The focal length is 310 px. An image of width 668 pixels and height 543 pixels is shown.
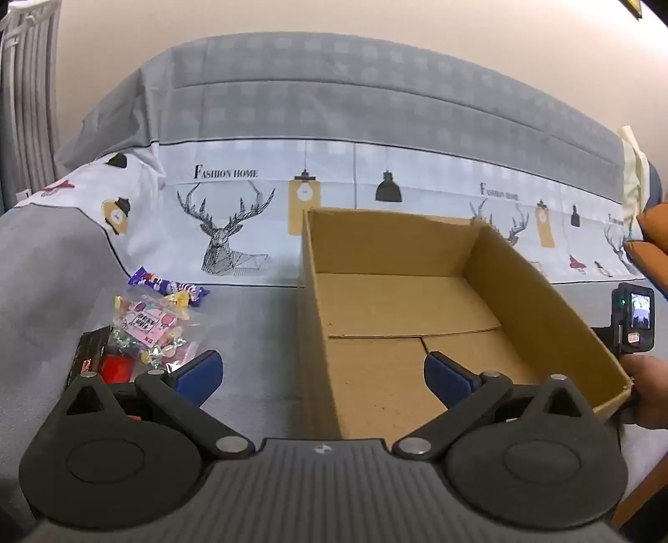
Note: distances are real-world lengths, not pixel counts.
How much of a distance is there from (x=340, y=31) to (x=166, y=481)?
0.678m

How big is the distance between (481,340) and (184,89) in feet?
2.183

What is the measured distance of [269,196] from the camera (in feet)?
1.739

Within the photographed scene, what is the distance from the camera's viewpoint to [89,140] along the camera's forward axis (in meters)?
0.486

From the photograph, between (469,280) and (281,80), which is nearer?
(469,280)

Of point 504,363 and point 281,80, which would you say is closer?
point 504,363

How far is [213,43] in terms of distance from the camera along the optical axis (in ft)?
1.483

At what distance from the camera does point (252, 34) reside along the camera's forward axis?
45.4cm

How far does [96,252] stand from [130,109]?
1.207 feet

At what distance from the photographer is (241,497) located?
1.79 inches

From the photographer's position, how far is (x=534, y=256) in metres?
0.575

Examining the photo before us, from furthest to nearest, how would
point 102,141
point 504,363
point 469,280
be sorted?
point 102,141 → point 469,280 → point 504,363

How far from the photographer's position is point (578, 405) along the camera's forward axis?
63 mm

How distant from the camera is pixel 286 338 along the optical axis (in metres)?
0.375

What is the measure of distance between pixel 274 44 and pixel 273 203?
1.070ft

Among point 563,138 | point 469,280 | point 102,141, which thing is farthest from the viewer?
point 563,138

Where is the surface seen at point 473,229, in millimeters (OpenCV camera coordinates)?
(201, -69, 385)

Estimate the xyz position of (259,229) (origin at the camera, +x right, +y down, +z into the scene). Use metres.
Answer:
(-0.114, -0.089, 0.527)

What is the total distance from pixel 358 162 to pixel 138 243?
0.403 metres

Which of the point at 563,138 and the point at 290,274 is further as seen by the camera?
the point at 563,138

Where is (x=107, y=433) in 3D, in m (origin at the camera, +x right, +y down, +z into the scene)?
(-0.053, 0.037, 0.054)

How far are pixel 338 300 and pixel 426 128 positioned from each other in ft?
1.327

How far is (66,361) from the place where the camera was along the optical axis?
0.252 metres
